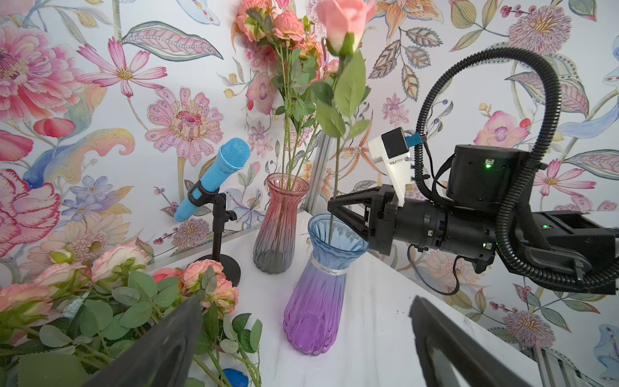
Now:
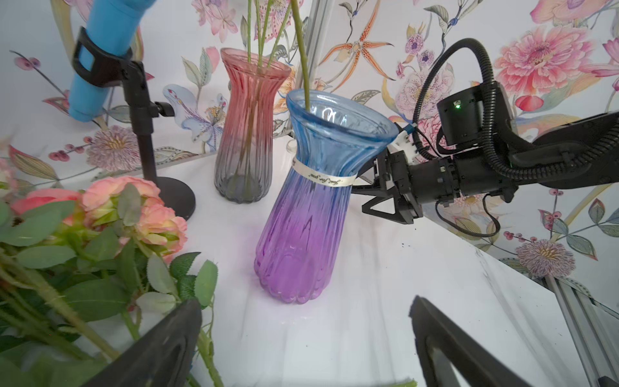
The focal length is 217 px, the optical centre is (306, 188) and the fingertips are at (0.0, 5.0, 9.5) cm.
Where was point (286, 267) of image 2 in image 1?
[305, 328]
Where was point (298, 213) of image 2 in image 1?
[314, 289]
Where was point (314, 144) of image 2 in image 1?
[323, 254]
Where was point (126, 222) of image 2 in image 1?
[207, 291]
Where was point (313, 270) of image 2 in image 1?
[323, 331]
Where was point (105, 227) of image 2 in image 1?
[193, 294]
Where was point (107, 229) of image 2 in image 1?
[194, 295]
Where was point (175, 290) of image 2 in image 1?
[237, 338]
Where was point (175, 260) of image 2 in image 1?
[235, 318]
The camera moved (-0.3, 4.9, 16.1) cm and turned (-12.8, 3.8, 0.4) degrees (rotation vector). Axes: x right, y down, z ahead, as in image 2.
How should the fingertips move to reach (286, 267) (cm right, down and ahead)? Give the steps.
Match in image 1: (305, 328)
Lens distortion: small
Corrected for the turn = (305, 328) rotated by (12.8, -3.8, -0.4) degrees = (292, 267)
Parallax in x = 292 - 286 = 6 px, too small to triangulate
Estimated depth ≈ 24.5 cm
Right of the camera ≈ -2.3 cm
Down from the camera ≈ 8.3 cm
From the fingertips = (right, down, depth) - fingertips = (-2.3, 8.3, 24.5) - (0.0, 5.0, 9.5) = (-2.3, 3.3, 15.0) cm
Between the fingers? no
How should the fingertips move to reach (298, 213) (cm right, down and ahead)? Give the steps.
Match in image 1: (314, 289)
Lens distortion: small, but non-square pixels can throw off triangulation
Estimated depth ≈ 21.8 cm
Right of the camera ≈ -0.8 cm
Down from the camera ≈ 2.3 cm
From the fingertips = (right, down, depth) - fingertips = (-0.8, 2.3, 21.8) - (0.0, 5.0, 9.5) = (-0.8, -2.7, 12.3) cm
Between the fingers? no
